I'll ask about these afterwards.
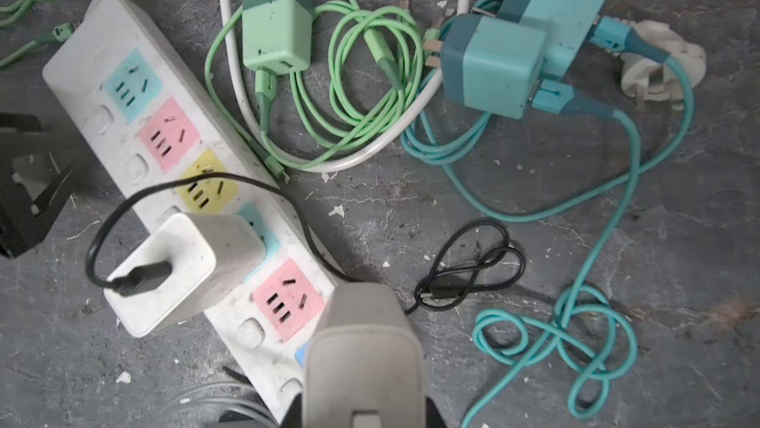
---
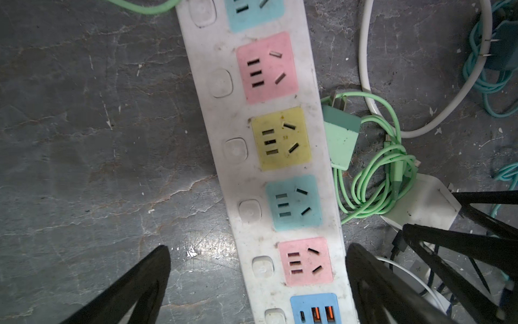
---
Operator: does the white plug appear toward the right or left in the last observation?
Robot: right
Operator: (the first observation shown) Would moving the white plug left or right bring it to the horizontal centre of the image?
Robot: right
